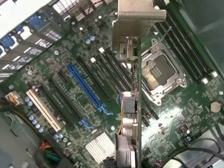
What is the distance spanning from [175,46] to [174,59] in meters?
0.02

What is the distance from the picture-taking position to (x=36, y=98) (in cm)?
38.9

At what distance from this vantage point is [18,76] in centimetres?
40.0

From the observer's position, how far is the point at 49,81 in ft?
1.30

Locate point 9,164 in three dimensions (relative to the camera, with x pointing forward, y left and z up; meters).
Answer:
(0.287, 0.133, -0.104)

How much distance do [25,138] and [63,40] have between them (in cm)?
17.6

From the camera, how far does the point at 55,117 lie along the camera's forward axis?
403 mm

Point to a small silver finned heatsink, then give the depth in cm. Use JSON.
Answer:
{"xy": [100, 146], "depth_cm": 40.2}

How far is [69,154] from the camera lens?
1.321 ft

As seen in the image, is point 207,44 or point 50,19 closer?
point 50,19

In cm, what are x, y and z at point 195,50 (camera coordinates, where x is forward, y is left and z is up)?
(39.7, -14.6, 5.9)

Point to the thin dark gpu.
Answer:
(128, 117)

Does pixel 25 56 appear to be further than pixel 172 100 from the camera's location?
No

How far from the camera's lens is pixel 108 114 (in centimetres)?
39.7

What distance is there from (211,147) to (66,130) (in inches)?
10.53

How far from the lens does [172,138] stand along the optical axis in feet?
1.34

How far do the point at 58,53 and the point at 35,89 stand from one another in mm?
73

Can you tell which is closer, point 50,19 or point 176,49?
point 50,19

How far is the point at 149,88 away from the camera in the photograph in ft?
1.31
